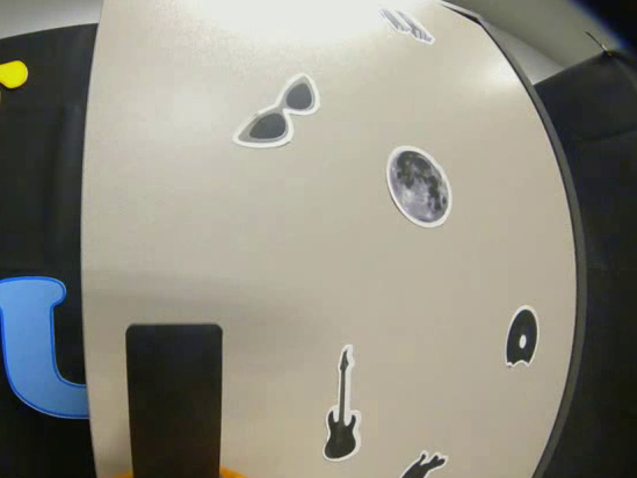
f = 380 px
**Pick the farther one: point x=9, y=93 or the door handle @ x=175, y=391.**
Point x=9, y=93 is farther.

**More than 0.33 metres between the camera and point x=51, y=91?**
Yes.

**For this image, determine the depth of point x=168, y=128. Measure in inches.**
Somewhere near 5.3 inches.

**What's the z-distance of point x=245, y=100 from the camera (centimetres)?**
The camera is 14.8 centimetres from point x=245, y=100.

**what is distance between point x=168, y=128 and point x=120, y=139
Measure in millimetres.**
Close to 19 millimetres.

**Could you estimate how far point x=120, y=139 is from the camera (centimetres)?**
Approximately 12.7 centimetres.

